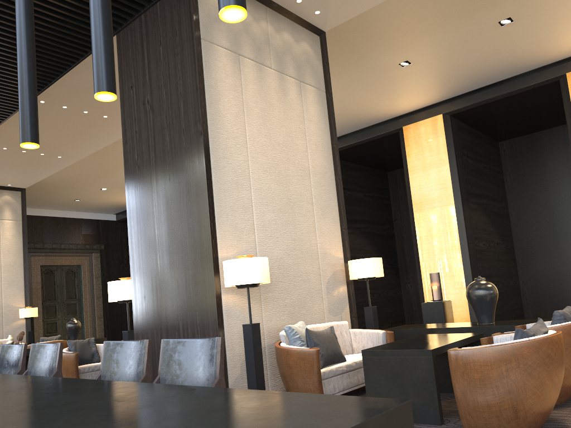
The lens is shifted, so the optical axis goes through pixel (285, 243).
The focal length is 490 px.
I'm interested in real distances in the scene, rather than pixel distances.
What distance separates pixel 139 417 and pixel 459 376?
92.9 inches

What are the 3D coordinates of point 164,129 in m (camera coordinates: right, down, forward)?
(-1.14, -1.07, 4.66)

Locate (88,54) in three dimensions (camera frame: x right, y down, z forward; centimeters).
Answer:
(-224, -214, 561)

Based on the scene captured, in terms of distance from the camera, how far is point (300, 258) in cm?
511

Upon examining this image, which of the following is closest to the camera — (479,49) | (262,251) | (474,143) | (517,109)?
(262,251)

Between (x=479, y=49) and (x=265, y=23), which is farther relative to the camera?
(x=479, y=49)

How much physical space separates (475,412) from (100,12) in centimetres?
288

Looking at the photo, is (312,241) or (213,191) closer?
(213,191)

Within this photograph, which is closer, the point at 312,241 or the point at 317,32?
the point at 312,241

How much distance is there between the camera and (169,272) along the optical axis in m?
4.55

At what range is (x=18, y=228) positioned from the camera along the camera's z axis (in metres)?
11.6

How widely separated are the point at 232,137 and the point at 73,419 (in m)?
3.58

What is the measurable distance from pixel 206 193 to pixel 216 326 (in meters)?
1.14

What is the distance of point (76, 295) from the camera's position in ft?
51.2

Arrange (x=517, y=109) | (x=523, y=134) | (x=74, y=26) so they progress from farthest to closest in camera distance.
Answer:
1. (x=523, y=134)
2. (x=517, y=109)
3. (x=74, y=26)

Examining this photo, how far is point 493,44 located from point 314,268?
4.68 m

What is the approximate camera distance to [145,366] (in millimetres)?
2581

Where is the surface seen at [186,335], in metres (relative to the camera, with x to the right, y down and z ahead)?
(-0.88, 0.82, 4.37)

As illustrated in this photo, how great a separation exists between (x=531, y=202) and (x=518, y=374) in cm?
931

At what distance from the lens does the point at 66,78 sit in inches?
262

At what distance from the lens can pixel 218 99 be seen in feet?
14.9

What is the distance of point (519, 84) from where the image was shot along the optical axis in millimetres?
8521

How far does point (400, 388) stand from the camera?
3596 mm
